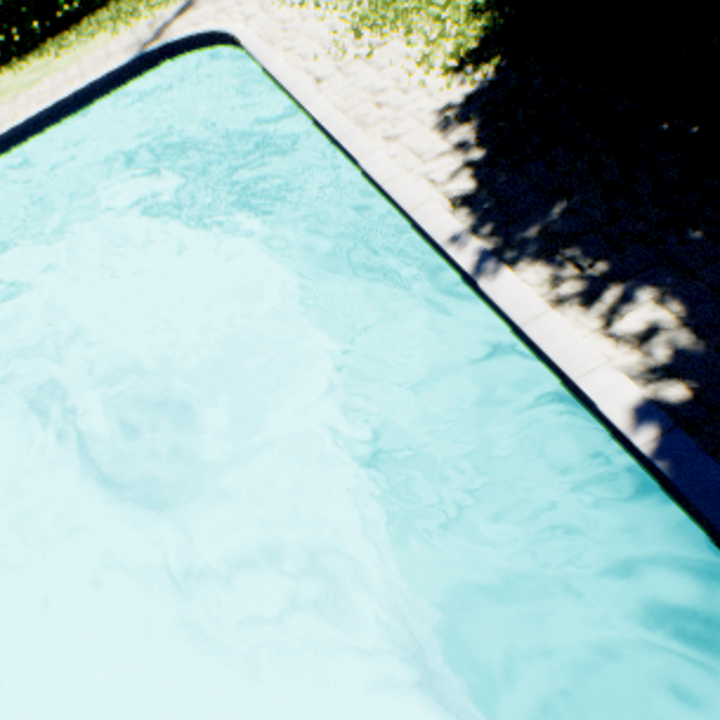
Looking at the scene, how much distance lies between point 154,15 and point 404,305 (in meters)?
12.5

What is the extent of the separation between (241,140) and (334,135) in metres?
8.70

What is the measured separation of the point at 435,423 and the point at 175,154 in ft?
40.6

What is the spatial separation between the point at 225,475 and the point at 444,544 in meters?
3.55

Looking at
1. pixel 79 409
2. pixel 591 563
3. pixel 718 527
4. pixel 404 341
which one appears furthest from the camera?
pixel 79 409

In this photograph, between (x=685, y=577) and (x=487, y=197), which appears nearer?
(x=685, y=577)

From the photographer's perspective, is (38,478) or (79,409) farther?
(79,409)

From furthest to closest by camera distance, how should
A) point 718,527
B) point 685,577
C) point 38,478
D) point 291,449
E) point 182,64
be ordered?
1. point 182,64
2. point 38,478
3. point 291,449
4. point 685,577
5. point 718,527

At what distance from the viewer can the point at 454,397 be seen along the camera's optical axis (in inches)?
378

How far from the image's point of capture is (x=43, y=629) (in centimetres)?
922

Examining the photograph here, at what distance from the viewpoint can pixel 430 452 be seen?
356 inches

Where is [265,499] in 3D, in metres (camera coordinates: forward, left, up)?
(9.50, 1.22, -1.81)

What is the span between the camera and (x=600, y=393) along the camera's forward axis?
224 inches

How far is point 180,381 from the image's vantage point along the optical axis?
12.4 m

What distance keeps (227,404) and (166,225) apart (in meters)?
7.84

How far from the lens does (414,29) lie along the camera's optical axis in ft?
40.2

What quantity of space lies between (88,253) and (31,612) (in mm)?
10907

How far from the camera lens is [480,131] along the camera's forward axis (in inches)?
364

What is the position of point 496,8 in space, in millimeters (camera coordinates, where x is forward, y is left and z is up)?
(11568, -1962, 5048)

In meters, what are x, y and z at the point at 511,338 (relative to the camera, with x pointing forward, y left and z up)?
(7.24, -1.41, 0.17)

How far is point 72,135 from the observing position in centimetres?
1780

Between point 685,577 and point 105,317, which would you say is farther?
point 105,317

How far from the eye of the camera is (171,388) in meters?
12.4
